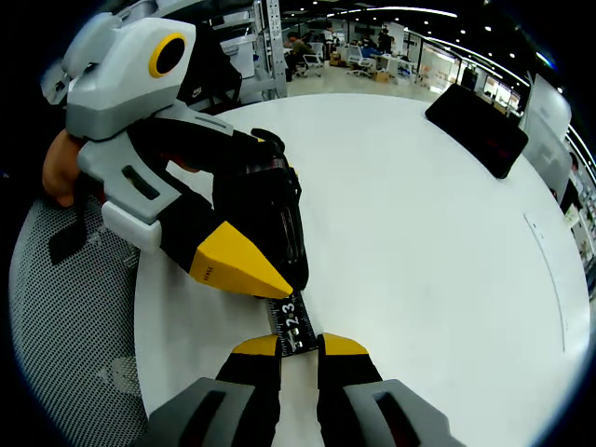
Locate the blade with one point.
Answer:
(291, 321)

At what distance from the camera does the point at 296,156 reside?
0.233 metres

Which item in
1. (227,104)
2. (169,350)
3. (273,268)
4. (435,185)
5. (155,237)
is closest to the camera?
(155,237)

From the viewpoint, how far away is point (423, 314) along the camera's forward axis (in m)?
0.128

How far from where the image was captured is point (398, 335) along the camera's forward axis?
0.400 feet

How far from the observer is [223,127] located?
0.138 metres

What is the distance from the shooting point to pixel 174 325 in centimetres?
13.3

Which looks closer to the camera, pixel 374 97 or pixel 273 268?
pixel 273 268

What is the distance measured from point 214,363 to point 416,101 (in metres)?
0.710

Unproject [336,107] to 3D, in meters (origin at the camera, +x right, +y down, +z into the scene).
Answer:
(0.075, -0.257, 0.327)

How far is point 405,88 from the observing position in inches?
94.62

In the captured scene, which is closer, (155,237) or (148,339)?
(155,237)

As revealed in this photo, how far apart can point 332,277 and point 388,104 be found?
0.439 metres

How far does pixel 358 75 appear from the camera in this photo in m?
2.699

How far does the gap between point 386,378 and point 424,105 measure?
62.6 centimetres

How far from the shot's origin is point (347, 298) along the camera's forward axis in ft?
0.463

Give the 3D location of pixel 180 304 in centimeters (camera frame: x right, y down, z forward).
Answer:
(-10.4, 6.0, 14.3)

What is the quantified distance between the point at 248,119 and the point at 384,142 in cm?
24.5
